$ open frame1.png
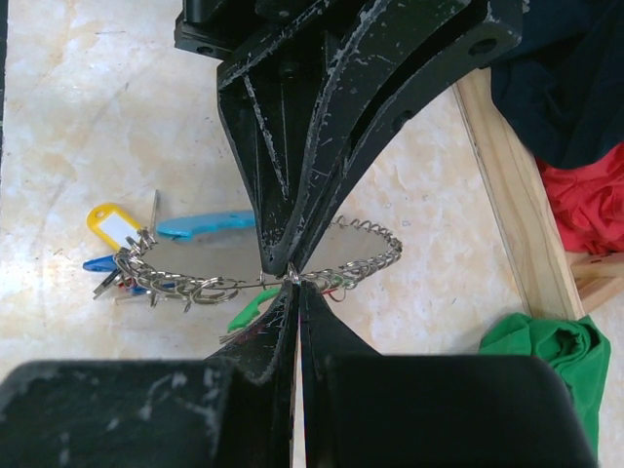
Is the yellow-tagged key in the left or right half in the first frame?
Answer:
left
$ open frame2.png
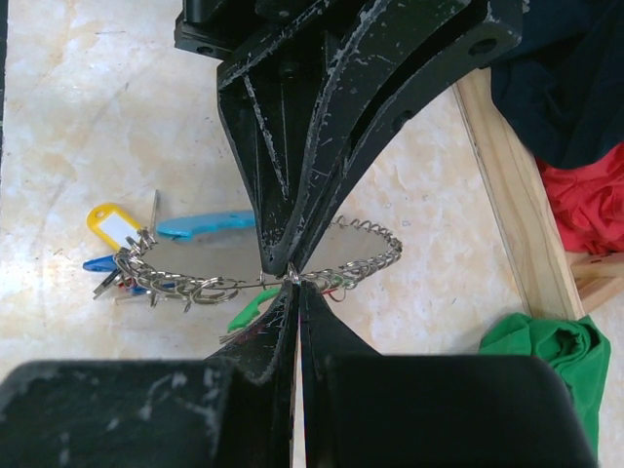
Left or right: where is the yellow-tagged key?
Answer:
left
